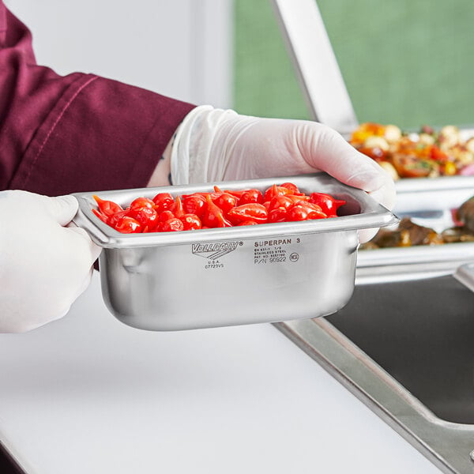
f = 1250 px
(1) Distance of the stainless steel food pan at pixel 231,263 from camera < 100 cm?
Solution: Yep
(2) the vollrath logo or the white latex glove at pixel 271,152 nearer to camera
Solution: The vollrath logo sits closer.
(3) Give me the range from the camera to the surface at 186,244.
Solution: Somewhere near 67.8 cm.
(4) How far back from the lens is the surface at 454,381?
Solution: Roughly 81.4 cm.
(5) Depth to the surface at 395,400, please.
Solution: It's 70.3 cm away.
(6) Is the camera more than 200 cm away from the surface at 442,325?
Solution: Nope
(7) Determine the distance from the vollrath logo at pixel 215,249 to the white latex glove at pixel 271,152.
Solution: It's about 19.6 cm.
